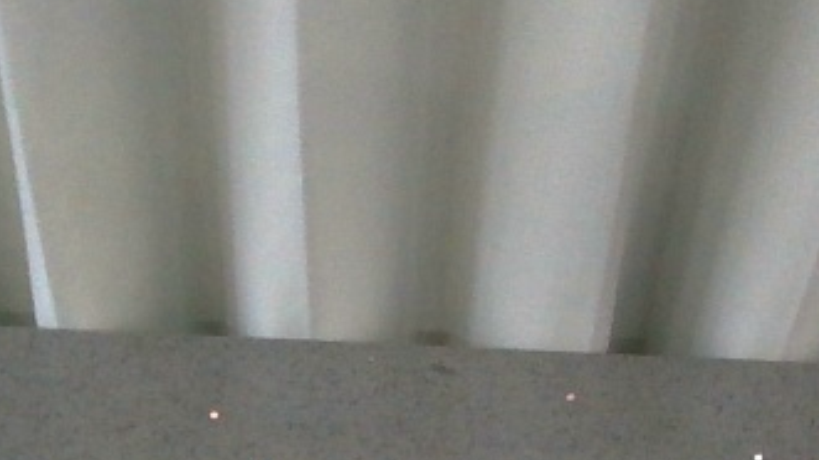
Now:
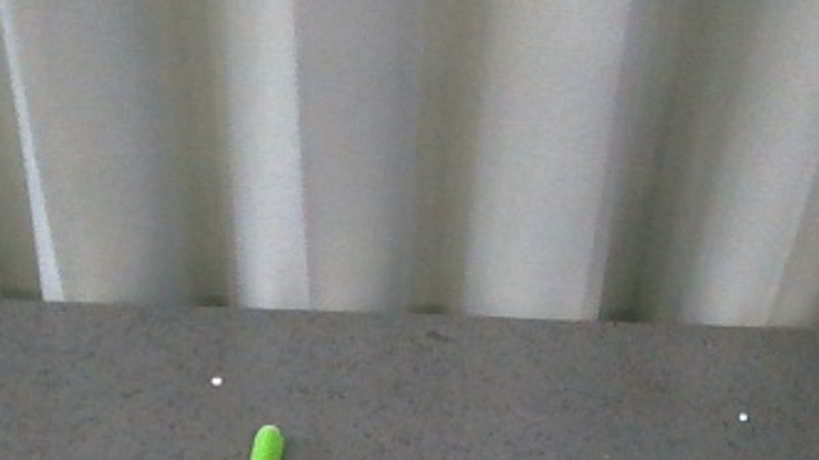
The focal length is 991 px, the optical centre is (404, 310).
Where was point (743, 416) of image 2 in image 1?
[758, 457]
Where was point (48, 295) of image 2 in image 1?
[41, 321]
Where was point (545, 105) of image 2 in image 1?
[556, 131]
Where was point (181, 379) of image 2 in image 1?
[177, 413]
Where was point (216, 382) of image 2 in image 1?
[213, 416]
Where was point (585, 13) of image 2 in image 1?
[599, 38]
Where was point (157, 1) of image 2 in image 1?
[155, 20]
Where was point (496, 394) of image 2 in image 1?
[502, 430]
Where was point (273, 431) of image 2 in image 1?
out of view
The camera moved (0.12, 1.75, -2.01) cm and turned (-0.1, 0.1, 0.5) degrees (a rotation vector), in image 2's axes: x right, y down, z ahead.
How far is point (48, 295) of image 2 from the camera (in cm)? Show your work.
Same point in image 1: (41, 321)
Lens distortion: small
Without the rotation = (41, 321) rotated by (0.1, -0.1, -0.5) degrees = (39, 322)
Parallax in y = 322 - 295 = 27 px
Pixels from centre = 322 - 310 = 12 px
Depth = (focal length * move down - pixels from centre * move ahead) / parallax = (991 * 1.75 - 12 * (-2.01)) / 27 = (1734.25 - (-24.12)) / 27 = 1758.37 / 27 = 65.1 cm
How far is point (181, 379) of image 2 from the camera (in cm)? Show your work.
Same point in image 1: (177, 413)
Lens distortion: small
Without the rotation = (177, 413) rotated by (0.1, -0.1, -0.5) degrees = (176, 413)
Parallax in y = 413 - 379 = 34 px
Pixels from centre = 413 - 310 = 103 px
Depth = (focal length * move down - pixels from centre * move ahead) / parallax = (991 * 1.75 - 103 * (-2.01)) / 34 = (1734.25 - (-207.03)) / 34 = 1941.28 / 34 = 57.1 cm
